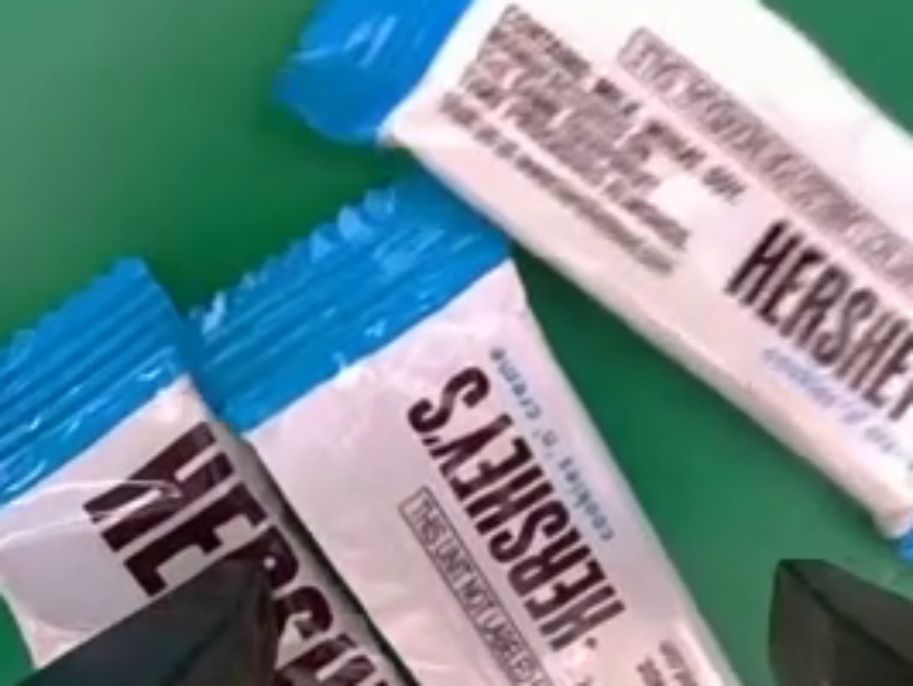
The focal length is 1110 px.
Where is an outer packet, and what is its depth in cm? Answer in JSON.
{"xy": [530, 46], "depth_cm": 10.0}
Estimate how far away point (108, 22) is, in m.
0.100
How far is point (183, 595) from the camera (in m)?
0.096
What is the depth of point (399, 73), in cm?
9.9
